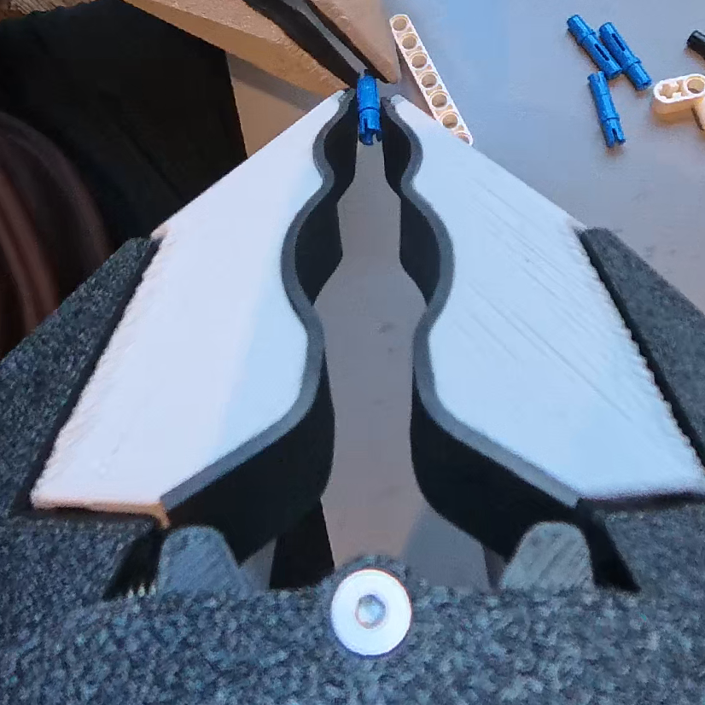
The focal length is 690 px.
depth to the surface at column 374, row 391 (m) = 0.21
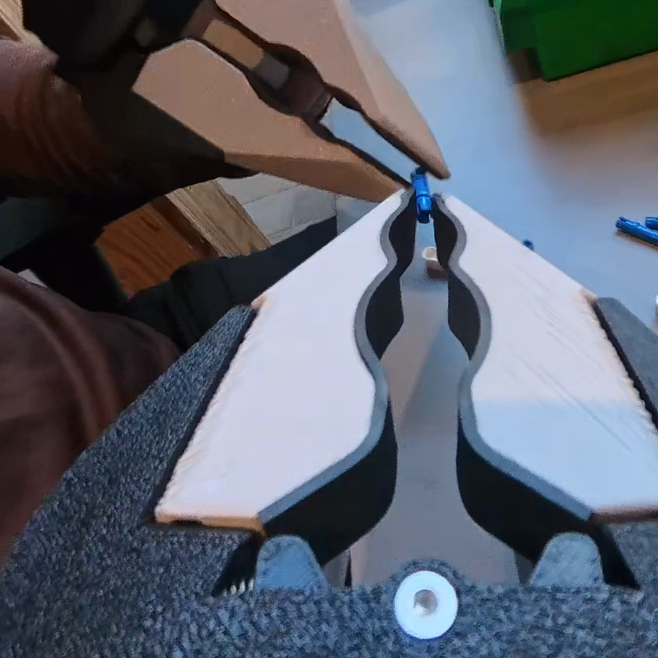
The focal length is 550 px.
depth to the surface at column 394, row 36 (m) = 0.38
